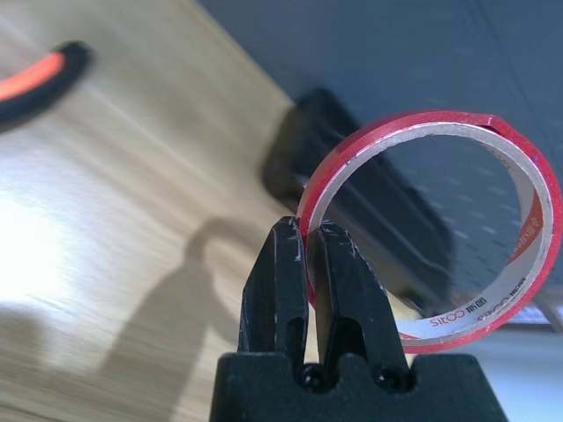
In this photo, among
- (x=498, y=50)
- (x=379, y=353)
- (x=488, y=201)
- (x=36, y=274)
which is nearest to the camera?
(x=379, y=353)

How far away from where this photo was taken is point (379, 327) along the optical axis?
3.06 inches

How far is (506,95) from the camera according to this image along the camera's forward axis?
217mm

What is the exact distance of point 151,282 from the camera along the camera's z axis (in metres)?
0.163

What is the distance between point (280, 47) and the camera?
0.754ft

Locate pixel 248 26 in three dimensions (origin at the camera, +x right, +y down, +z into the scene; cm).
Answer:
(-2.1, -11.9, 22.3)

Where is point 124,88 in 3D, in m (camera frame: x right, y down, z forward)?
(-0.082, -0.064, 0.180)

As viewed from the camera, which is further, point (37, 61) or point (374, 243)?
point (374, 243)

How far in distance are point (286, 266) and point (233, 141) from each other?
13.9 cm

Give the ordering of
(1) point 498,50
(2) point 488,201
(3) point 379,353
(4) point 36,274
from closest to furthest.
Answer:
(3) point 379,353
(4) point 36,274
(1) point 498,50
(2) point 488,201

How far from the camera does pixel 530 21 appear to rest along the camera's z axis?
7.18 inches

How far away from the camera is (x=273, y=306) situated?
84 millimetres

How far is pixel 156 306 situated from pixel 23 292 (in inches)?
2.06

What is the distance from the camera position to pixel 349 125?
24.6 centimetres

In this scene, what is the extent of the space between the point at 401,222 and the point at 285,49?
151 millimetres

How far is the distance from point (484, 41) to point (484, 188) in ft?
0.413

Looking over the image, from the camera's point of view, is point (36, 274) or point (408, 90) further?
point (408, 90)

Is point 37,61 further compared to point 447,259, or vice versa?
point 447,259

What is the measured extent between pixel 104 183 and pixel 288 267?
110mm

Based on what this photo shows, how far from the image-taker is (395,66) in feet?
0.721

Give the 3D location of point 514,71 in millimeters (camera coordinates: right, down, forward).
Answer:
(135, -82, 204)

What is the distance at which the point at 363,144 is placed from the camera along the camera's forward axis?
11.5 centimetres

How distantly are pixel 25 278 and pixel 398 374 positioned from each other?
13.8cm
